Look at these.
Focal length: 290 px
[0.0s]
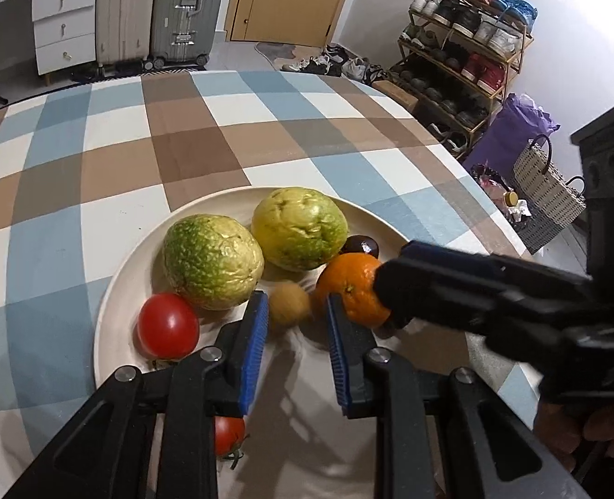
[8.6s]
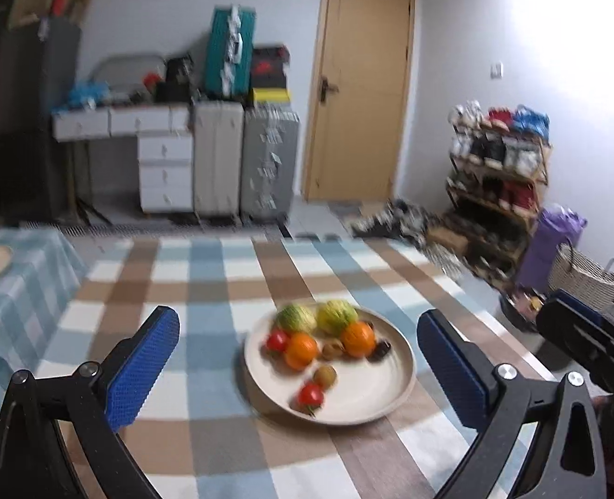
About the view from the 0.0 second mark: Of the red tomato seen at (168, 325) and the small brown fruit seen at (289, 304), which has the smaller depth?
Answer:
The red tomato is the nearer one.
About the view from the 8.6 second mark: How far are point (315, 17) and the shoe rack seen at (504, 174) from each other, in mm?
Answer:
Best guess: 1848 mm.
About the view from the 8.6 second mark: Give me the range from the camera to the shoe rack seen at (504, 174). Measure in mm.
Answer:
Roughly 1324 mm.
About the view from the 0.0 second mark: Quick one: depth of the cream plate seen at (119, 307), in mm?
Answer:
112 mm or so.
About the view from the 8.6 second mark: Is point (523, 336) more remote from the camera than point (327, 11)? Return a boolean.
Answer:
false
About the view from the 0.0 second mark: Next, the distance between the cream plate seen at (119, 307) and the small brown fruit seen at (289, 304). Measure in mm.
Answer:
The distance is about 84 mm.
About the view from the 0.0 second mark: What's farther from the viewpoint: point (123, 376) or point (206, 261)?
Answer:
Point (206, 261) is the farther one.
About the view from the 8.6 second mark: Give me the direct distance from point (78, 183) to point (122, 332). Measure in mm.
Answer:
Roughly 2117 mm.
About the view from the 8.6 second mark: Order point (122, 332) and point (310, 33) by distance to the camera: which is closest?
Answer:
The nearer one is point (122, 332).
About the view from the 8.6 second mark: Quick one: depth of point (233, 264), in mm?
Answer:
Depth: 518 mm.
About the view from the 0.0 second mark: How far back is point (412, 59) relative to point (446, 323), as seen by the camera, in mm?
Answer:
Something like 1278 mm.
